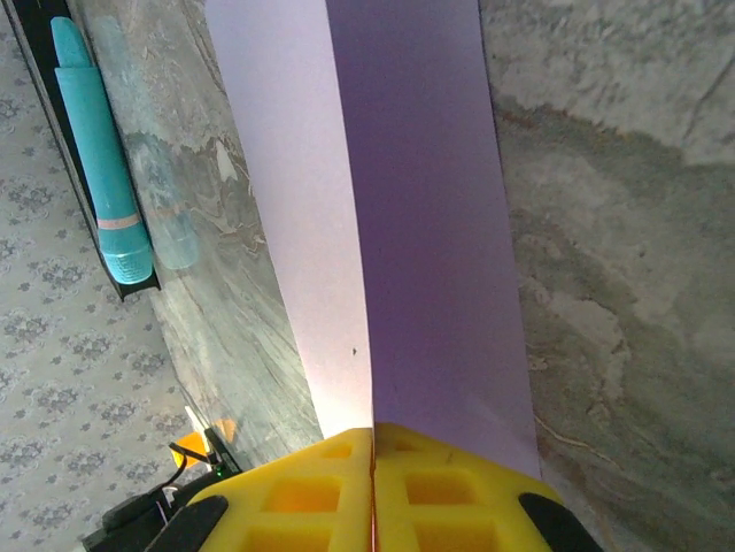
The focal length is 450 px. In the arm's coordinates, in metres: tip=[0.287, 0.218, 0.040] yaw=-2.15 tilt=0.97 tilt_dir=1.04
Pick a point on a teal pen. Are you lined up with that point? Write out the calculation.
Teal pen: pixel (103, 161)
Going straight down, the gripper lands at: (465, 394)
Gap right in the picture ≈ -0.414 m
Gap up in the picture ≈ -0.012 m (as if seen from straight overhead; perspective puts the point's pixel above the landing spot)
Picture right, in the arm's axes = (cos(yaw), sin(yaw)) = (cos(-2.15), sin(-2.15)) = (-0.547, -0.837)
Picture up, in the arm's axes = (-sin(yaw), cos(yaw)) = (0.837, -0.547)
Move = gap right × picture right + gap up × picture up = -0.414 × (-0.547, -0.837) + (-0.012) × (0.837, -0.547) = (0.216, 0.353) m
Goal = tip + move = (0.287, 0.218) + (0.216, 0.353) = (0.503, 0.571) m
Length of the move = √(0.216² + 0.353²) = 0.414 m
Lined up (within 0.02 m)? 0.414 ≥ 0.02, so no
